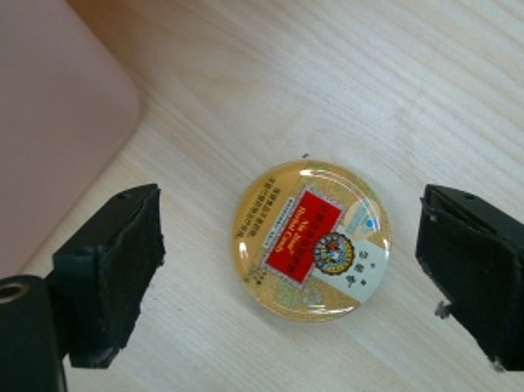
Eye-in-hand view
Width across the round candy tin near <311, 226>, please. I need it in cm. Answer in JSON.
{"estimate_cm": 6.7}
